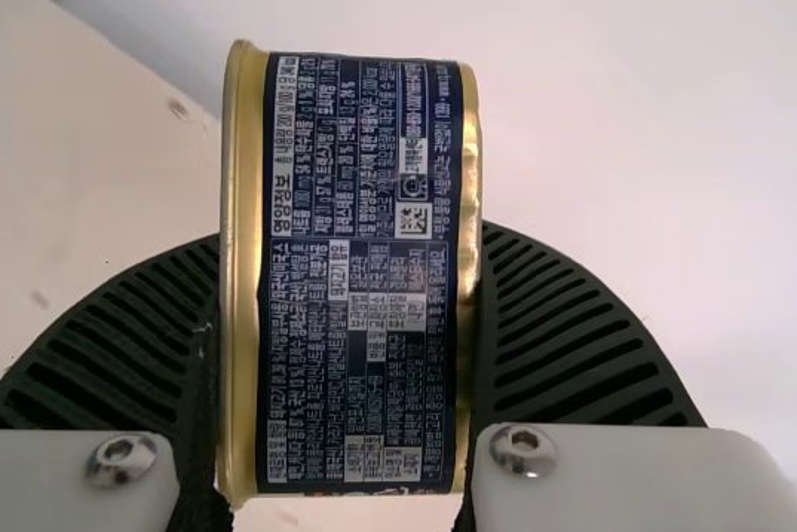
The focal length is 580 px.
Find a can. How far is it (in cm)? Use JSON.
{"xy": [352, 158], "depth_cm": 10.5}
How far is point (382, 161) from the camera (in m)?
0.105
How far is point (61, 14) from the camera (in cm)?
49.2
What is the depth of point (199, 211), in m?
0.528
